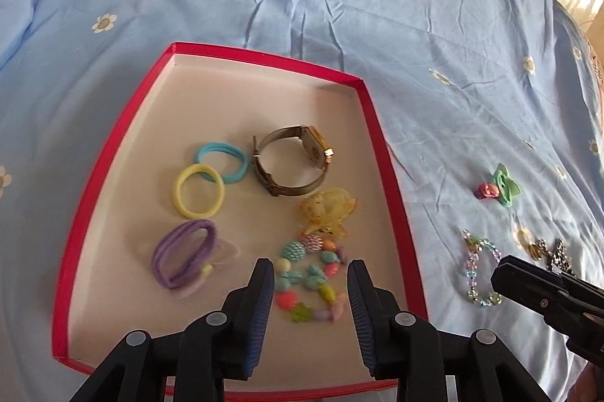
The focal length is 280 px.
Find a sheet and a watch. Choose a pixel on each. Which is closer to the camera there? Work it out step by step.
Sheet: pixel (475, 70), depth ≈ 45.2 cm
Watch: pixel (316, 146), depth ≈ 21.3 cm
Depths: 21.3 < 45.2
Closer: watch
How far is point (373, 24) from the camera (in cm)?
41.1
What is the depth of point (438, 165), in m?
0.283
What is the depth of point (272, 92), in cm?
25.9
